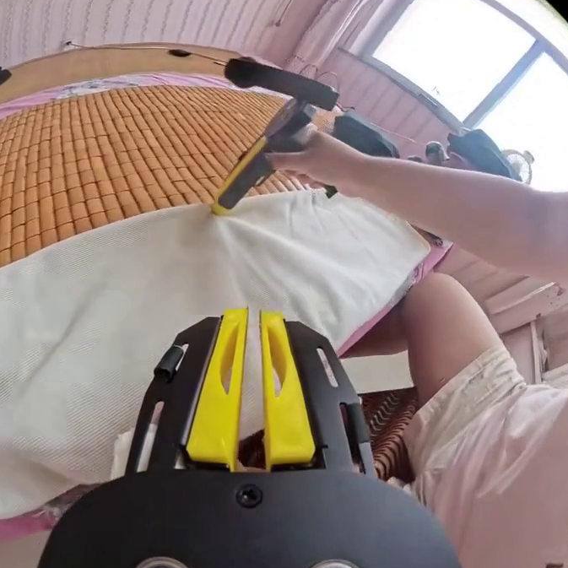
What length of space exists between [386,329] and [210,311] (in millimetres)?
461

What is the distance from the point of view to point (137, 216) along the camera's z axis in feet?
0.864

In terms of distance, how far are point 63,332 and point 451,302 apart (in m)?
0.605

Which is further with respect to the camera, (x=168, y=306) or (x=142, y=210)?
(x=142, y=210)

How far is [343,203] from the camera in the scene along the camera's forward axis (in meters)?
0.485

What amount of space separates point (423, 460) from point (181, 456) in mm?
366

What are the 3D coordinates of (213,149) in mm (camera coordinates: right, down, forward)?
(-140, -283, 441)

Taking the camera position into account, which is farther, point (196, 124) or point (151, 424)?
point (196, 124)

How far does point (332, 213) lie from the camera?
17.45 inches

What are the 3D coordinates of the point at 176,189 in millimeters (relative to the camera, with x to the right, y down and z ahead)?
(-168, -156, 342)

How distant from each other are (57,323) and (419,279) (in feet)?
2.206

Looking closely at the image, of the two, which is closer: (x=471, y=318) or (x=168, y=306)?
(x=168, y=306)

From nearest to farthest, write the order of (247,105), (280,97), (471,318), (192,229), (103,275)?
(103,275)
(192,229)
(471,318)
(247,105)
(280,97)

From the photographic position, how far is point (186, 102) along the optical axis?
1.674ft

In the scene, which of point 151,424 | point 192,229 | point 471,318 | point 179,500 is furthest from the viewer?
point 471,318

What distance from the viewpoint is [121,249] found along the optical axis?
0.764 feet

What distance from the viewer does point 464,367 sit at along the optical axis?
0.314 m

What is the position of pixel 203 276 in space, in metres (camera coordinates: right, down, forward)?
(-0.087, -0.009, 0.251)

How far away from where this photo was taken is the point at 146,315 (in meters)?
0.205

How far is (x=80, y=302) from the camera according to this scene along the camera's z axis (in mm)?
188

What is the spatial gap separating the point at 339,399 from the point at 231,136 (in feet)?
1.919

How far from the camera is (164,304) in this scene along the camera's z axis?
0.709 ft

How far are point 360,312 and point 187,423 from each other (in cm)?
30.3
